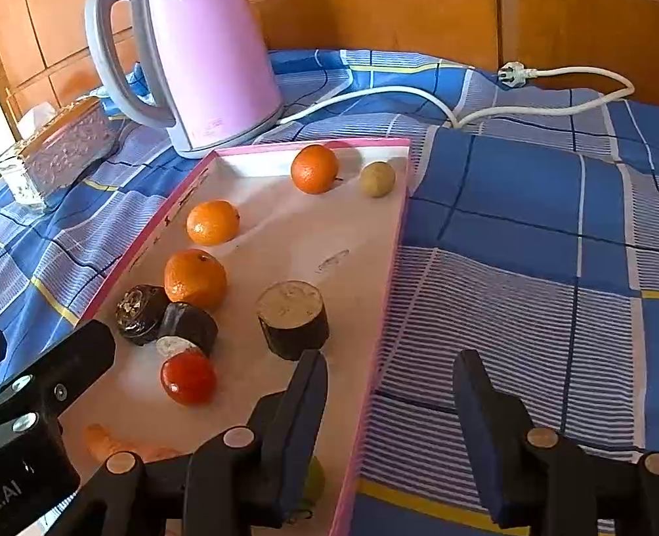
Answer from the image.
- camera-nearest of the point at (544,175) and the point at (386,455): the point at (386,455)
- the point at (200,111) camera depth: 15.3 inches
- the point at (507,171) camera range: 11.6 inches
- far object the point at (486,143) vs the point at (483,386): the point at (486,143)
- distance camera to the point at (203,432): 7.5 inches
- line length the point at (203,432) to the point at (386,455): 3.7 inches
- 3D distance between the point at (486,143) and the point at (544,175): 2.2 inches
